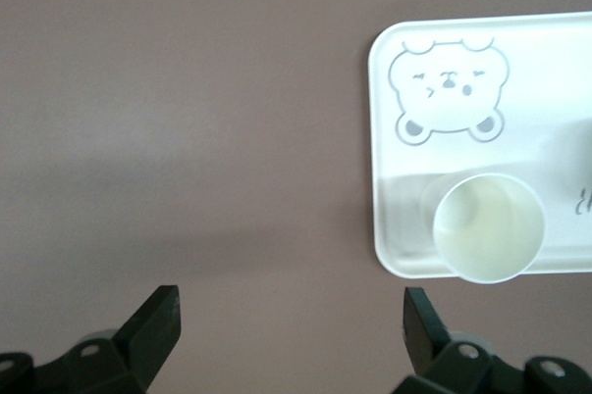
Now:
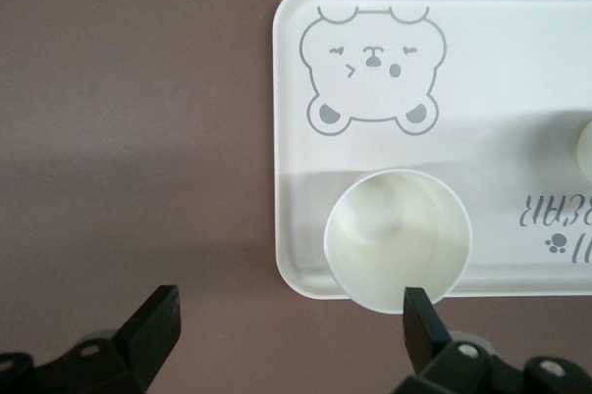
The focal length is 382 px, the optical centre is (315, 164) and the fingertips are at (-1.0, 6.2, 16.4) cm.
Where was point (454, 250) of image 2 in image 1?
[529, 235]
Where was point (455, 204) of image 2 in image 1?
[532, 199]
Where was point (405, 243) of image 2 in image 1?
[483, 232]
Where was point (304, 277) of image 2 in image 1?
[396, 261]
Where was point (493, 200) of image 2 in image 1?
[553, 193]
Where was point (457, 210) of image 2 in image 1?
[533, 203]
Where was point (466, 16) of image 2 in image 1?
[526, 42]
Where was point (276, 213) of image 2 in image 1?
[375, 210]
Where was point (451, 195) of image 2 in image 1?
[529, 192]
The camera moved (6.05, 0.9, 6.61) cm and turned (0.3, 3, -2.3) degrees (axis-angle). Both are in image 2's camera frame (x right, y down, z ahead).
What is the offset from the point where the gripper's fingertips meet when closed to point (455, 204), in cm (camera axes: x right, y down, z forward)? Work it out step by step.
In image 1: (532, 199)
Lens distortion: small
Without the rotation = (532, 199) rotated by (-0.3, -3, 2.3) degrees = (505, 208)
Shift in x = 505 − 455 = 50 px
Pixels from centre = 505 − 315 = 190 px
Depth = (focal length × move right − pixels from centre × move ahead) ÷ shift = (382 × 6.05 − 190 × 6.61) ÷ 50 = (2311.1 − 1255.9) ÷ 50 = 1055.2 ÷ 50 = 21.1 cm
Right of the camera = (x − centre x) × depth ÷ focal length = (455 − 315) × 21.1 ÷ 382 = 7.7 cm
Down from the camera = (y − centre y) × depth ÷ focal length = (204 − 164) × 21.1 ÷ 382 = 2.2 cm
From the fingertips = (right, down, depth) − fingertips = (7.7, 2.2, 21.1) − (-1.0, 6.2, 16.4) = (8.7, -4.0, 4.7) cm
Would the fingertips close on that exact spot? no
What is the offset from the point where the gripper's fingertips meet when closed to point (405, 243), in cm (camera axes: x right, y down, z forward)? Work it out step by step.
In image 1: (483, 232)
Lens distortion: small
Without the rotation = (483, 232) rotated by (-0.3, -3, 2.3) degrees = (457, 239)
Shift in x = 457 − 405 = 52 px
Pixels from centre = 457 − 315 = 142 px
Depth = (focal length × move right − pixels from centre × move ahead) ÷ shift = (382 × 6.05 − 142 × 6.61) ÷ 52 = (2311.1 − 938.62) ÷ 52 = 1372.48 ÷ 52 = 26.4 cm
Right of the camera = (x − centre x) × depth ÷ focal length = (405 − 315) × 26.4 ÷ 382 = 6.2 cm
Down from the camera = (y − centre y) × depth ÷ focal length = (243 − 164) × 26.4 ÷ 382 = 5.5 cm
From the fingertips = (right, down, depth) − fingertips = (6.2, 5.5, 26.4) − (-1.0, 6.2, 16.4) = (7.2, -0.7, 10.0) cm
Would the fingertips close on that exact spot? no
